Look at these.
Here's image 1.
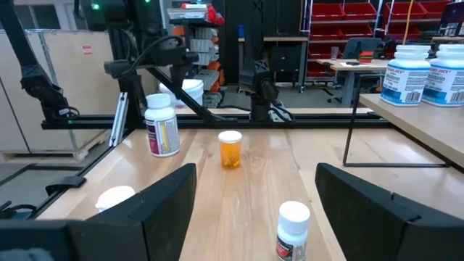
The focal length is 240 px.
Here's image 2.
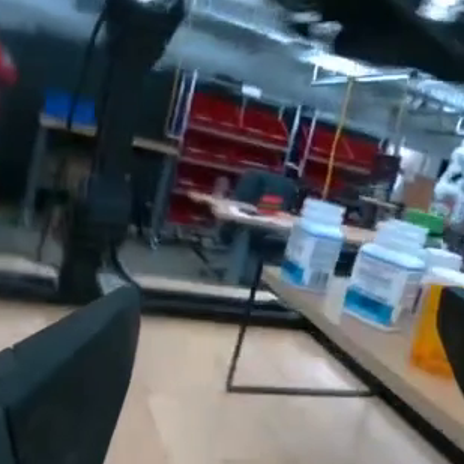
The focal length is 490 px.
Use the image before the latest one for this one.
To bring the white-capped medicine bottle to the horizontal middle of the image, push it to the right.
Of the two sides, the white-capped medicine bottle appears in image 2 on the right.
